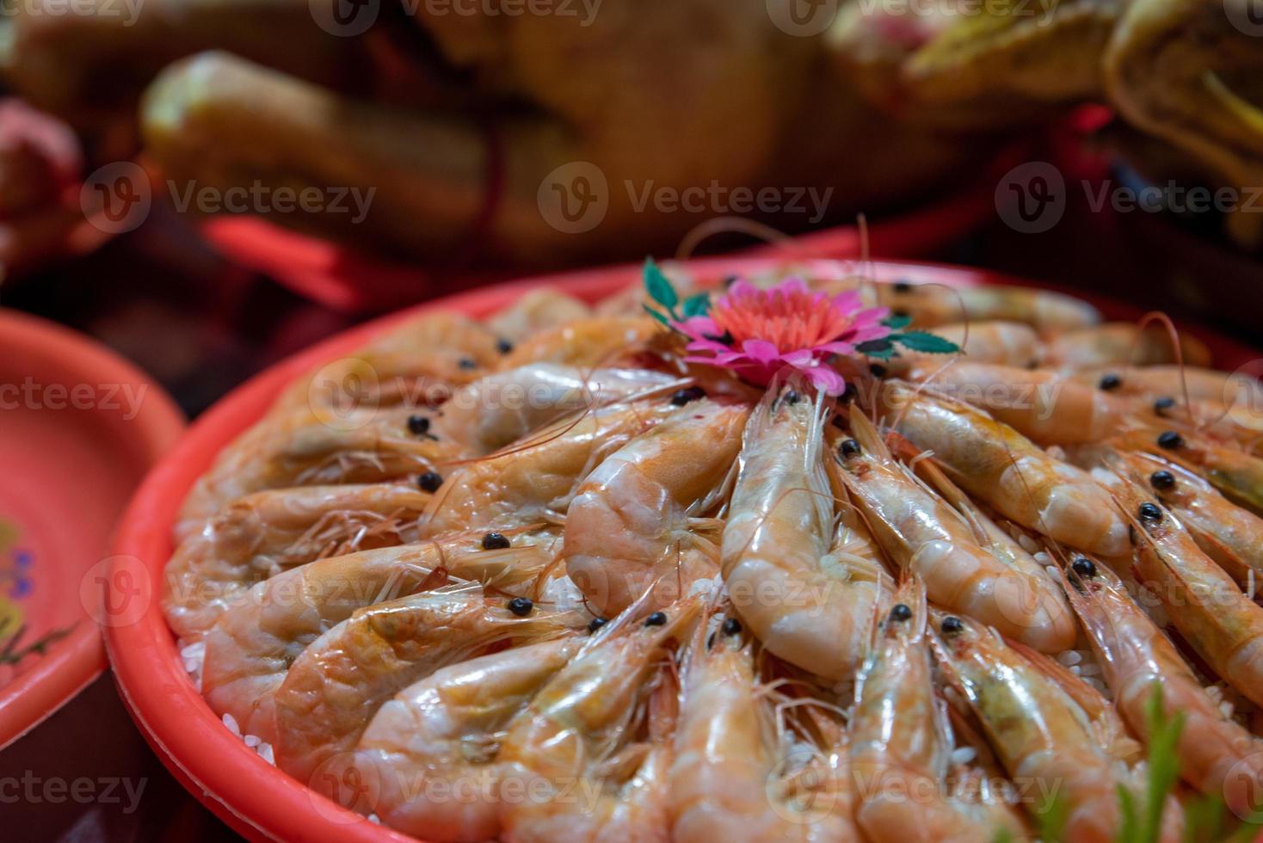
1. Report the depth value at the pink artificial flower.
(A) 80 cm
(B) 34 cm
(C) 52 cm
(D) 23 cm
B
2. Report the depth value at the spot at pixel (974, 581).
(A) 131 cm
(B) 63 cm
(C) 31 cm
C
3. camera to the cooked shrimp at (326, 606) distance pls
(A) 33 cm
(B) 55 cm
A
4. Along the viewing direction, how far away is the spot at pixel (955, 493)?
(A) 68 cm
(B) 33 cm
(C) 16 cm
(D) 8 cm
B
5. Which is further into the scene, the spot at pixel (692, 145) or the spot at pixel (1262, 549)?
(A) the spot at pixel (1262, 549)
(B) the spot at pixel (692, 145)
B
